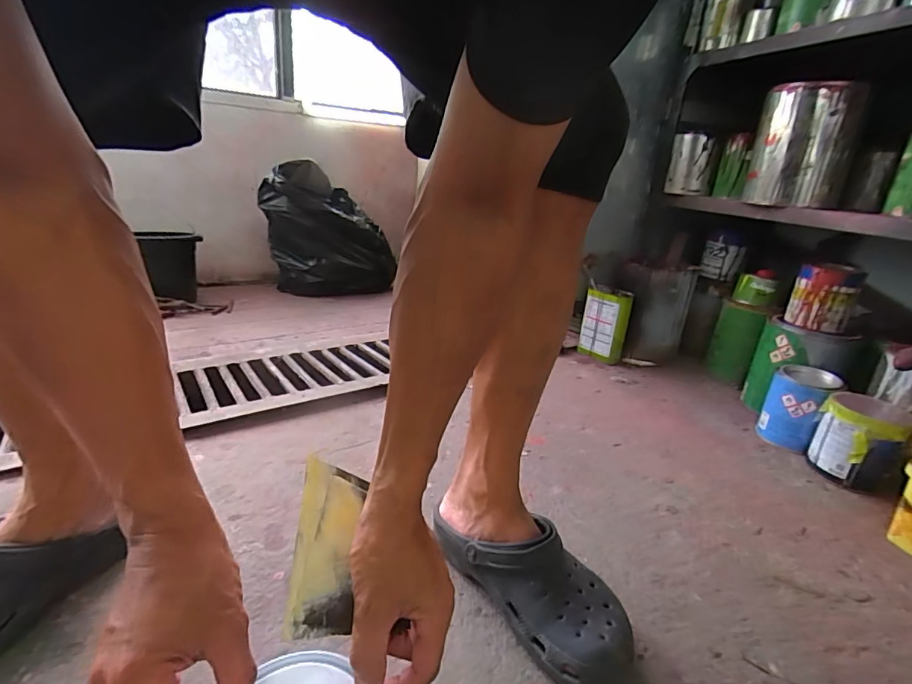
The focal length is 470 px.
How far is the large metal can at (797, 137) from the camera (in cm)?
98.4
